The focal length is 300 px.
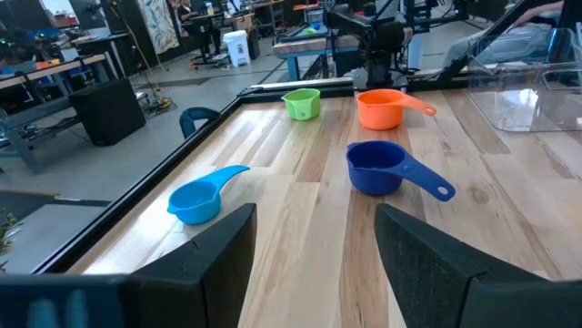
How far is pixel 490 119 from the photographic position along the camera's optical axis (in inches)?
19.89

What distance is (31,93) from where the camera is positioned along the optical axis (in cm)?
284.2

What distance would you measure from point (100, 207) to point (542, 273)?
2452mm

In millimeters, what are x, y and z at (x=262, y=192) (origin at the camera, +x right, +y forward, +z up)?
(-45, 432, -38)

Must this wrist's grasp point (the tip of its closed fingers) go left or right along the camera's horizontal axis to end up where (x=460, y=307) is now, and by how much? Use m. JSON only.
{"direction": "right", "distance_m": 0.026}

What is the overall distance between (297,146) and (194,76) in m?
5.068

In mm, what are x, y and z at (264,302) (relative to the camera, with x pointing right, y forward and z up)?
(-27, 273, -127)

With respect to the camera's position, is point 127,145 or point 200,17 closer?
point 127,145

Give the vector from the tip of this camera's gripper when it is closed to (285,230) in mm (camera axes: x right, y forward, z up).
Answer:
(-19, 246, -57)

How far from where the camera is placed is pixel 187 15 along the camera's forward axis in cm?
491.8

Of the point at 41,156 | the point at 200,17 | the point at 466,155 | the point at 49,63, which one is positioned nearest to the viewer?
the point at 466,155

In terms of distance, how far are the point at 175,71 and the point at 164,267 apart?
19.236 ft

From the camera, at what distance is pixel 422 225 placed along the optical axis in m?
0.087

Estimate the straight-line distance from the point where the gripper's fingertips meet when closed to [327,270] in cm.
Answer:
20.5

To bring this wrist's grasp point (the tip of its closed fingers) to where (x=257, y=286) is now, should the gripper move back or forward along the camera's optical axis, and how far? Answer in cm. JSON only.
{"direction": "forward", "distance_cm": 18.1}

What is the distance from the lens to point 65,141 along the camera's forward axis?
352.6cm

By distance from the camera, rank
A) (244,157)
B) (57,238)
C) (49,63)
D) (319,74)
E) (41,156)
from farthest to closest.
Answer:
(41,156)
(49,63)
(319,74)
(57,238)
(244,157)

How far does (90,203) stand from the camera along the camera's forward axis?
216.2 centimetres

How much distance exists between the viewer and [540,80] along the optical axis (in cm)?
42.9

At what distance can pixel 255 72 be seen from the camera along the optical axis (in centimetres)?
470.4

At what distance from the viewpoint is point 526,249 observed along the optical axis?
0.912 feet

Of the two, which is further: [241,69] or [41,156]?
[241,69]

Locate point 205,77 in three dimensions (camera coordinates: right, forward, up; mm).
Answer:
(-1478, 4935, 1487)

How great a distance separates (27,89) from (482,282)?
12.673ft

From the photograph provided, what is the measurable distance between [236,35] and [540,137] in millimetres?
5141

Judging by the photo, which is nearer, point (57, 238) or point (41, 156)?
point (57, 238)

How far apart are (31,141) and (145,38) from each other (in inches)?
86.44
